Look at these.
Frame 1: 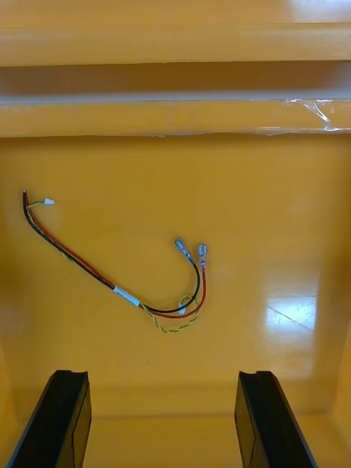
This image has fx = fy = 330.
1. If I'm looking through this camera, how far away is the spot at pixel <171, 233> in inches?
9.8in
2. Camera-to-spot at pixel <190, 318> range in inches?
11.1in
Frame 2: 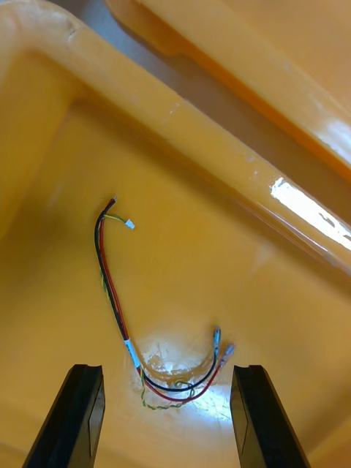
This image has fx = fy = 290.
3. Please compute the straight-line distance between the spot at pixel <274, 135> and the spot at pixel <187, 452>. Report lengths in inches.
10.3in
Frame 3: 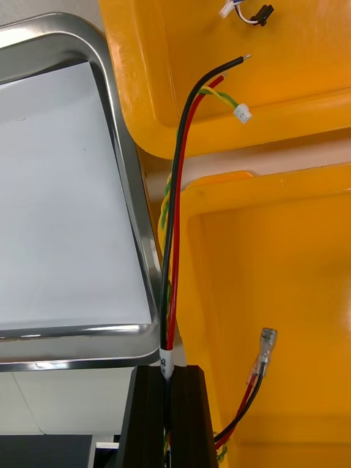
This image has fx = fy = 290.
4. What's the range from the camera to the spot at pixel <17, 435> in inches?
14.0in
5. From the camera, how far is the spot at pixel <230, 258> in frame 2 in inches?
7.5in
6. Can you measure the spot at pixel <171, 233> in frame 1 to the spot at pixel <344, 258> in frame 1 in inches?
5.5in
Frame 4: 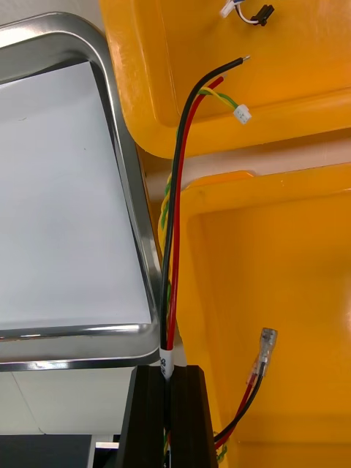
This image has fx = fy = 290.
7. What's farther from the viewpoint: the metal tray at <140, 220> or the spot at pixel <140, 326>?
the spot at pixel <140, 326>
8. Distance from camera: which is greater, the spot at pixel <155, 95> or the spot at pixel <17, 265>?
the spot at pixel <17, 265>
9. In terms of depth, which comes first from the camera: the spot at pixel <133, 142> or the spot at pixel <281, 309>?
the spot at pixel <133, 142>
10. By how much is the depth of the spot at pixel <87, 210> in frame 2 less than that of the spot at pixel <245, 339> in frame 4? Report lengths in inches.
3.2in
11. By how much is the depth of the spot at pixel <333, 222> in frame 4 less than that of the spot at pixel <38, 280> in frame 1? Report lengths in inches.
2.0in
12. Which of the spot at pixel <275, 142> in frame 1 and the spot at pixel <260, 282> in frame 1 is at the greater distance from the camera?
the spot at pixel <260, 282> in frame 1
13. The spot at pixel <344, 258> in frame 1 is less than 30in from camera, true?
yes
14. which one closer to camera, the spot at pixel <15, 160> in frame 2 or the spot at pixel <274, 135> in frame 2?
the spot at pixel <15, 160> in frame 2
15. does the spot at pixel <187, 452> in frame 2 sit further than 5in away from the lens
yes
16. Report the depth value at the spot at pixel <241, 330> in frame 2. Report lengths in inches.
8.2in
